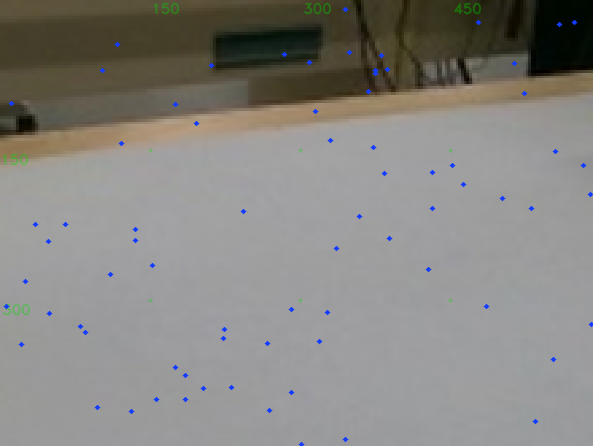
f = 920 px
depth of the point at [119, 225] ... 37cm
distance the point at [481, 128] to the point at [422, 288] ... 20cm
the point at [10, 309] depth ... 30cm
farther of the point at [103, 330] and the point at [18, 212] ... the point at [18, 212]
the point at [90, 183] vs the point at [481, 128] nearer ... the point at [90, 183]
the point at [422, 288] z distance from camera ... 34cm
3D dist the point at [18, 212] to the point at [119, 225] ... 4cm
